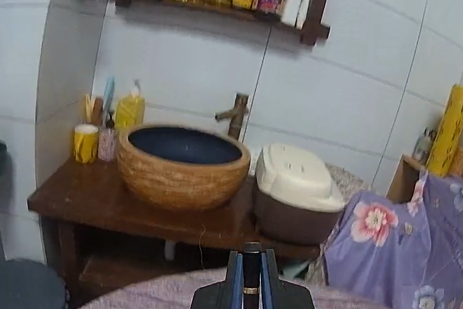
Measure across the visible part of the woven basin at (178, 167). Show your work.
True span ≈ 33.4 cm
Edges: (118, 159), (245, 177)
Span in pixels = √((245 − 118)² + (177 − 159)²) = 128 px
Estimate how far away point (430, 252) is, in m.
0.916
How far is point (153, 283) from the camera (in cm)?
53.3
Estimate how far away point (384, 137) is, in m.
1.207
